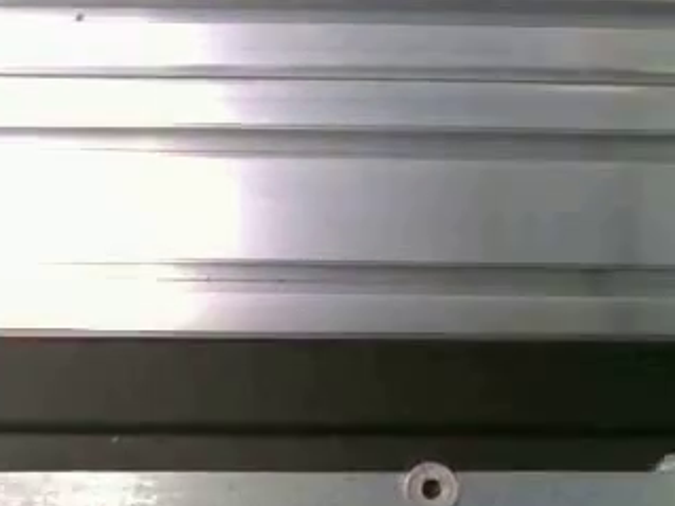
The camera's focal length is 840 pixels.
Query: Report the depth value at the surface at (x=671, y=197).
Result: 0.076 m
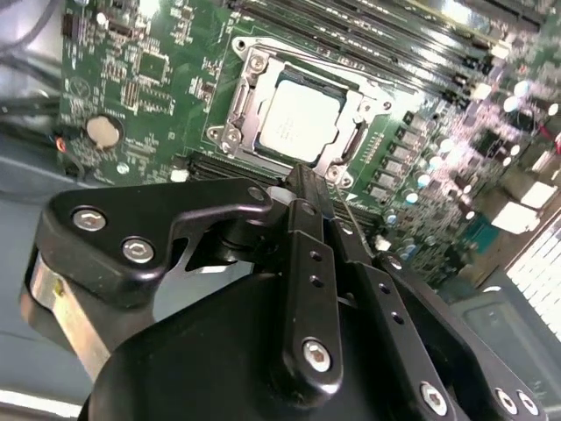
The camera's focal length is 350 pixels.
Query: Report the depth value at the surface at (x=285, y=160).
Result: 0.227 m
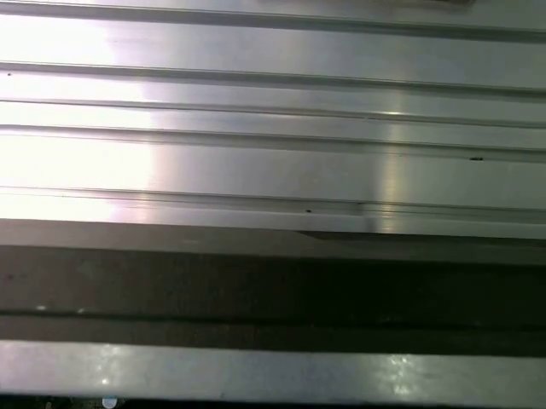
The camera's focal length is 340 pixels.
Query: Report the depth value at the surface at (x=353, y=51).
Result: 0.217 m
